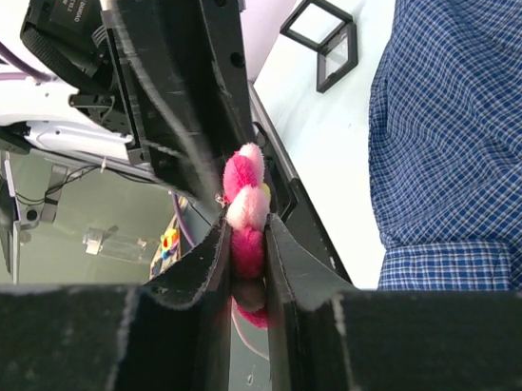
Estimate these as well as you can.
Horizontally, the blue checked garment at (468, 117) is offset from the gripper to the right.
The distance from the fingertips to the brooch at (244, 198) is 3 centimetres.
Ignoring sideways offset, the blue checked garment at (468, 117) is ahead of the fingertips along the approach axis by 13 centimetres.
